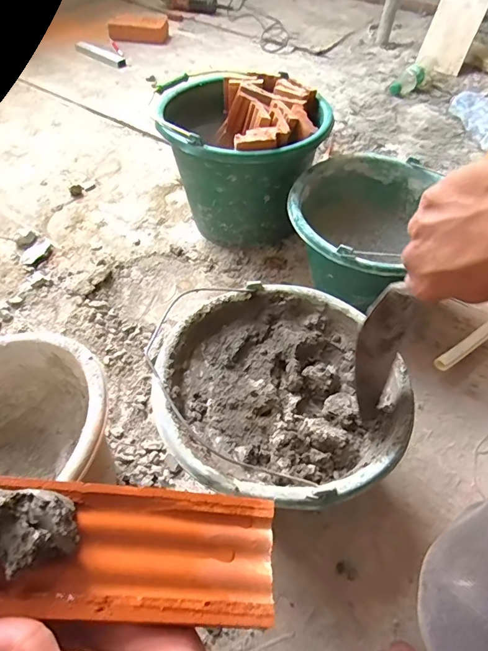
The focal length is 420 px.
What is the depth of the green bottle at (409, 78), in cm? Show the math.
Endpoints: (393, 96), (422, 66)
Real span ≈ 12.6 cm
Apparent span = √((422 − 393)² + (96 − 66)²) = 42 px
Distance = focal length × real span ÷ apparent span = 420 × 12.6 ÷ 42 = 126.0 cm
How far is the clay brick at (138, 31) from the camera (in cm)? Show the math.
Endpoints: (107, 26), (168, 30)
Real span ≈ 22.0 cm
Apparent span = √((168 − 107)² + (30 − 26)²) = 61 px
Distance = focal length × real span ÷ apparent span = 420 × 22.0 ÷ 61 = 151.5 cm
